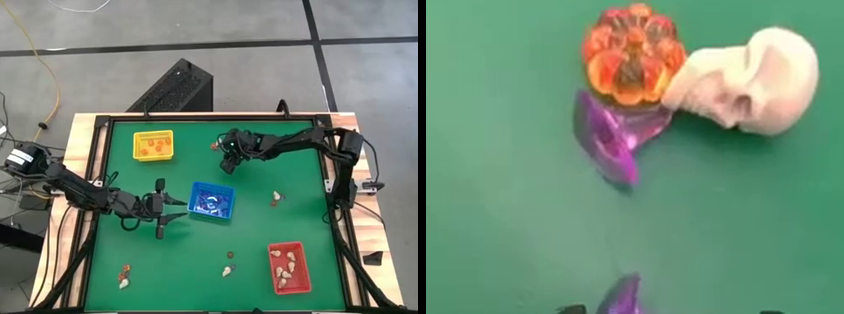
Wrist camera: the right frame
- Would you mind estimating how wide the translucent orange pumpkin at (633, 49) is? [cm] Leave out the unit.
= 2.3
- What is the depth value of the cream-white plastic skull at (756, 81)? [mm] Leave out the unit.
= 116
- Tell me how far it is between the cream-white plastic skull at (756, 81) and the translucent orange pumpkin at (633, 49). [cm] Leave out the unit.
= 3.0
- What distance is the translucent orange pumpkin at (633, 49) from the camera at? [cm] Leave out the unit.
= 12.6
